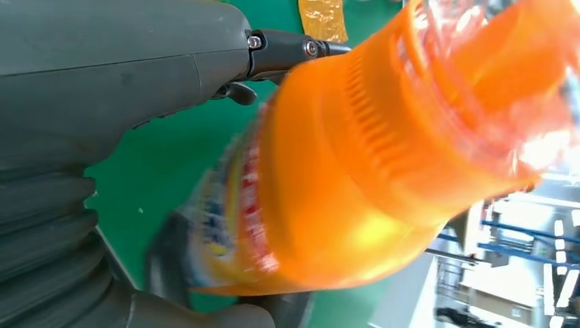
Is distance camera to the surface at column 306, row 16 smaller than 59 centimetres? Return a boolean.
true
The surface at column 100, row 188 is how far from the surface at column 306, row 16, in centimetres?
36.2 centimetres
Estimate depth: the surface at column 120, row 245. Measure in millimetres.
260 millimetres
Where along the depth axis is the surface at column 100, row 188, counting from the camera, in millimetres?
247 millimetres
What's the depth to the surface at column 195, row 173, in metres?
0.318 metres
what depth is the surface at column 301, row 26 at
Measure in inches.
17.2 inches
